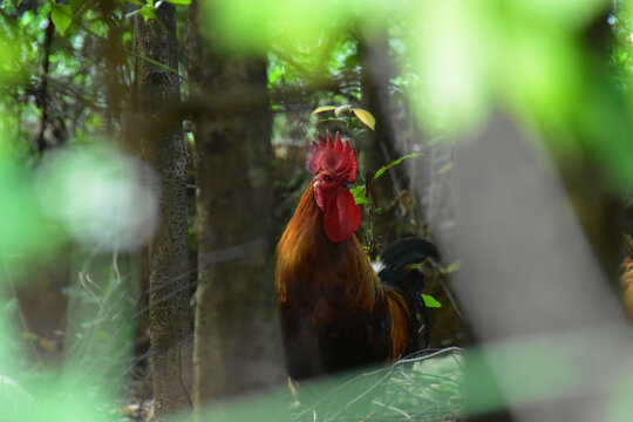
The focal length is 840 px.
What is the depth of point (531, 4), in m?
0.558
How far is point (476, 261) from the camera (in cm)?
72.0
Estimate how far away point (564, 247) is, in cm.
70.1
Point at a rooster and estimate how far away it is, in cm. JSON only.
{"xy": [344, 277], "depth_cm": 116.5}
